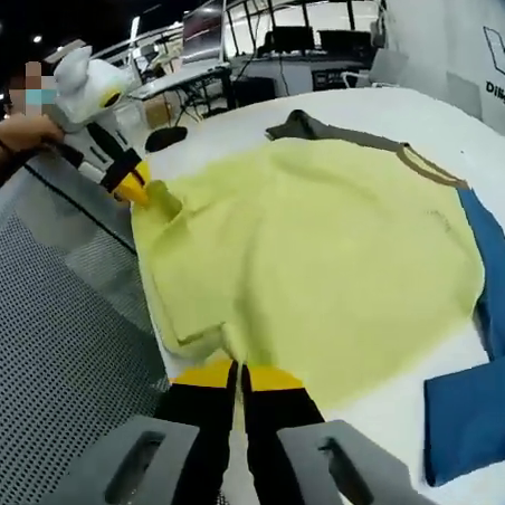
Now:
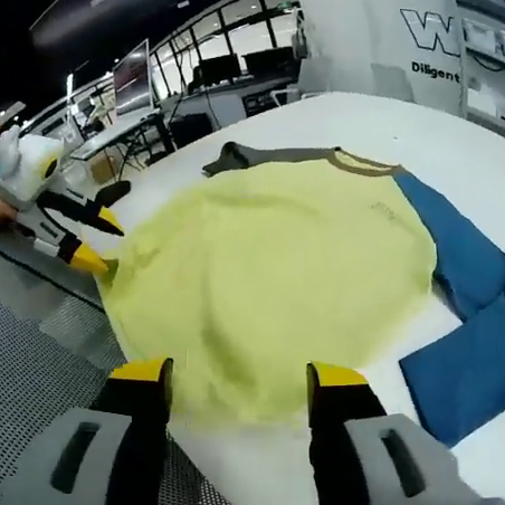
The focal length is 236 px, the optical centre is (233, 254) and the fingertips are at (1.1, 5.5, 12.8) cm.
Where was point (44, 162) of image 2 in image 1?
[109, 91]
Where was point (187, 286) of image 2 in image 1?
[230, 249]
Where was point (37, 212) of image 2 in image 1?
[87, 137]
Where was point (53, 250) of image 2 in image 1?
[98, 176]
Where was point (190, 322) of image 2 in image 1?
[225, 286]
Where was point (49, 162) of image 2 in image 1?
[114, 93]
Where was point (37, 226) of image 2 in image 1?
[86, 149]
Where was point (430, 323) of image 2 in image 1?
[461, 351]
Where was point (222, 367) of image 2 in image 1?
[250, 345]
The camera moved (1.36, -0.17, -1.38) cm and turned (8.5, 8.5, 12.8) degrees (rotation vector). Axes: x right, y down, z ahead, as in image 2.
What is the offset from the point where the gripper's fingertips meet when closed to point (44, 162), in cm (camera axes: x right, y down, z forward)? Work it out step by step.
Same point in image 1: (109, 91)
Lens distortion: too large to triangulate
Depth ≈ 16.6 cm
Right of the camera ≈ -19.0 cm
Down from the camera ≈ -9.2 cm
Offset = (right, down, depth) - fingertips = (-19.0, -9.2, 16.6) - (1.1, 5.5, 12.8) = (-20.1, -14.7, 3.8) cm
Between the fingers? no
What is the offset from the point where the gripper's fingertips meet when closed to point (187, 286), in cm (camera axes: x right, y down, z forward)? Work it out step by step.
Same point in image 1: (230, 249)
Lens distortion: too large to triangulate
Depth ≈ 23.2 cm
Right of the camera = (x - centre x) * depth / focal length = (187 - 233) * 23.2 / 236 = -4.5 cm
Down from the camera = (y - centre y) * depth / focal length = (286 - 254) * 23.2 / 236 = 3.1 cm
Offset = (right, down, depth) - fingertips = (-4.5, 3.1, 23.2) - (1.1, 5.5, 12.8) = (-5.6, -2.4, 10.4) cm
Between the fingers? no
